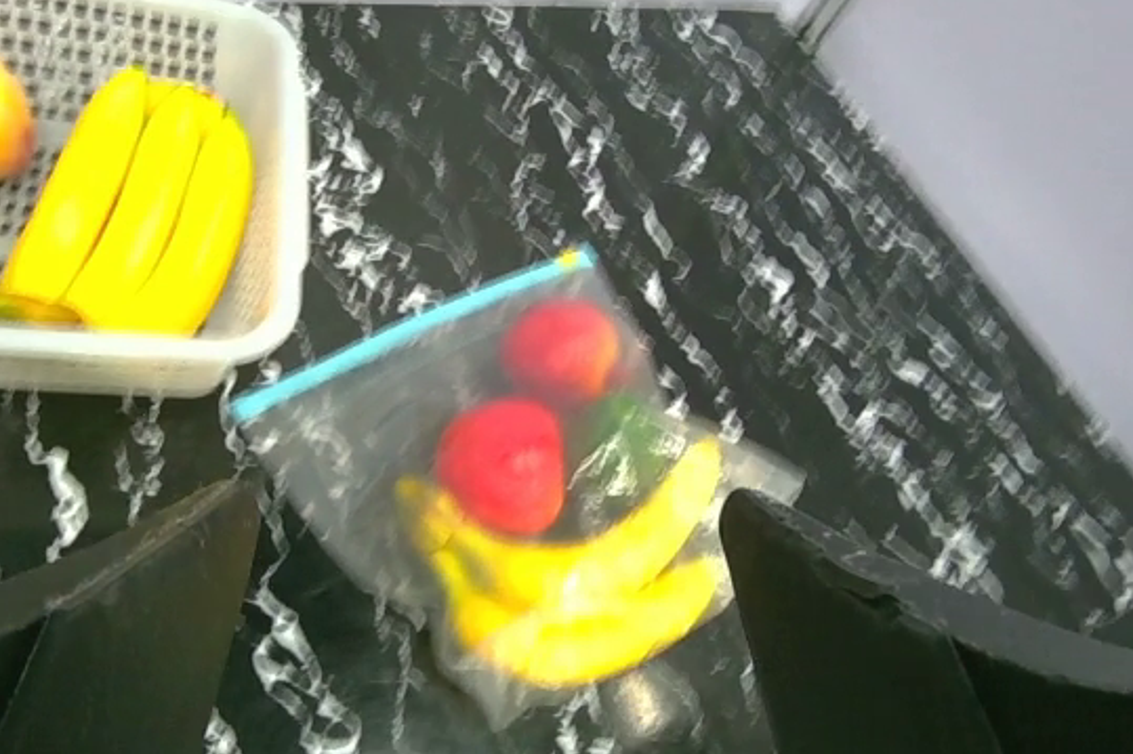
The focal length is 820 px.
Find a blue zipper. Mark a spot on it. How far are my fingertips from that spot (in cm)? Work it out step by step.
Where the fingertips would meet: pixel (488, 502), depth ≈ 14.9 cm
Blue zipper: pixel (373, 347), depth ≈ 52.3 cm
Forward = object depth − fingertip depth = 52.3 − 14.9 = 37.4 cm
Right of the fingertips ≈ -7.8 cm
Down from the fingertips ≈ -5.0 cm
Straight-line distance = √(forward² + right² + down²) = √(37.4² + (-7.8)² + (-5.0)²) = 38.5 cm
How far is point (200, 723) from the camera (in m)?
0.12
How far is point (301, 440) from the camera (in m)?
0.48
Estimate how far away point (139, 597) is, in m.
0.10
